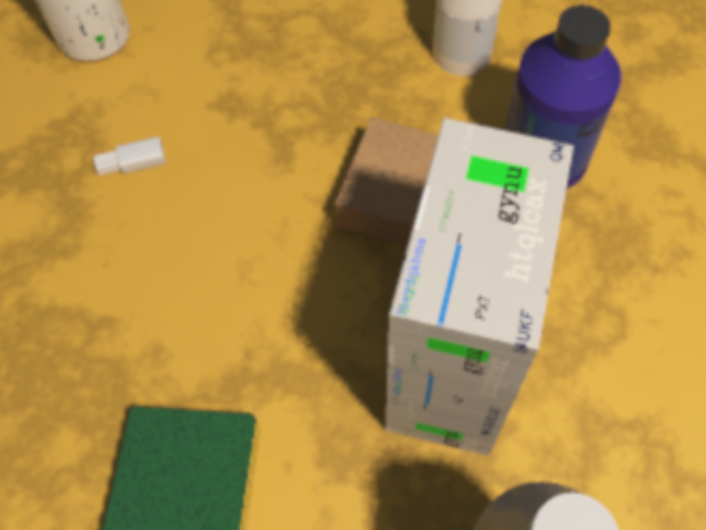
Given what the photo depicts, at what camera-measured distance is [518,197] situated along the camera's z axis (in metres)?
0.360

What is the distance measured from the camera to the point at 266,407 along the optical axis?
1.653 ft

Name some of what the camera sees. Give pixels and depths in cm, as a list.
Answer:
- box (386, 182): 53.2 cm

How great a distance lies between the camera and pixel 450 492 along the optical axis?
0.479 meters

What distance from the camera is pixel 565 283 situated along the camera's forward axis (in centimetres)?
53.3

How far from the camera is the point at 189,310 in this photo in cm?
53.2

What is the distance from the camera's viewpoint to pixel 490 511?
341 mm

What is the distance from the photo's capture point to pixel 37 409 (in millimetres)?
508

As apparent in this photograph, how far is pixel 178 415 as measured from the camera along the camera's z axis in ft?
1.566
